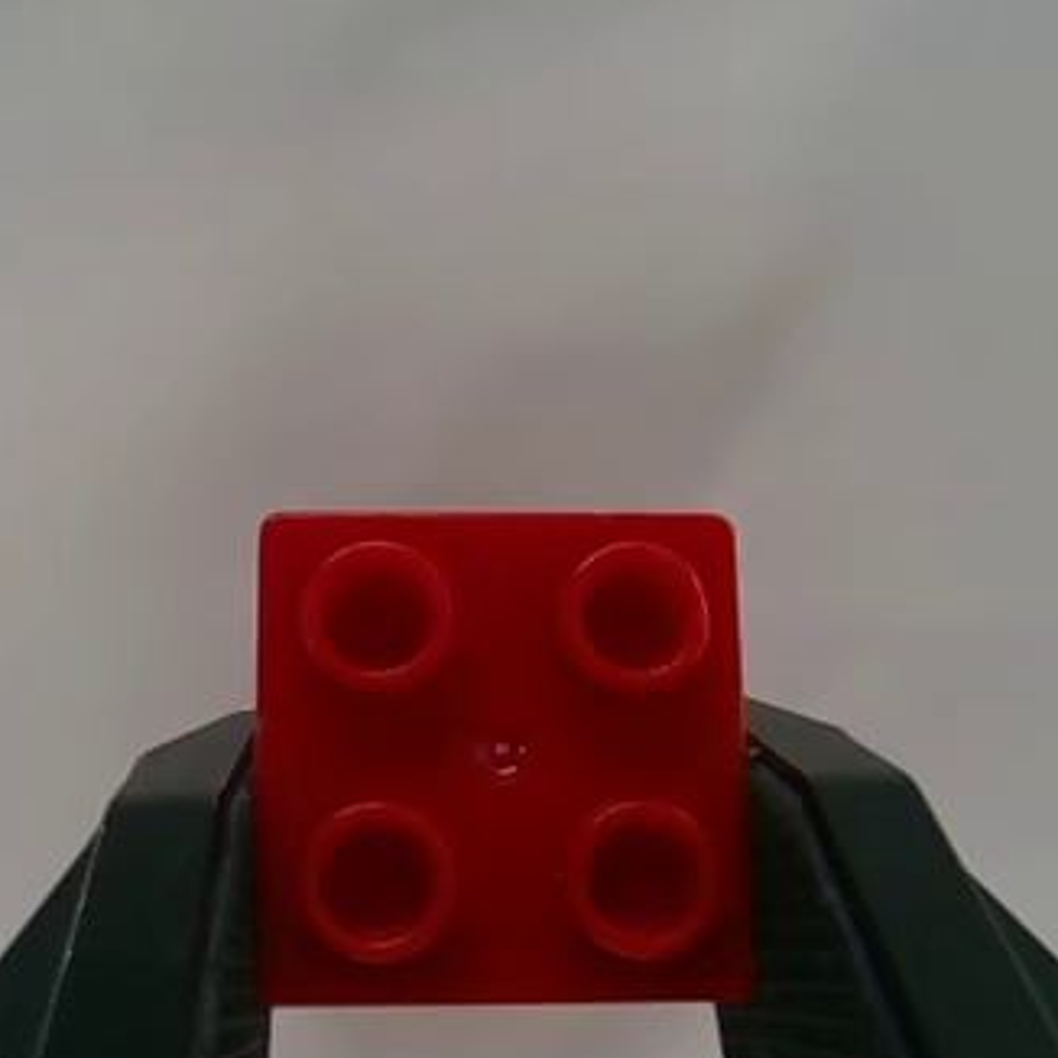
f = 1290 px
Can you estimate how wide the red cube located at 498,770 actually is?
0.031 metres
what depth is the red cube located at 498,770 at
0.081 metres
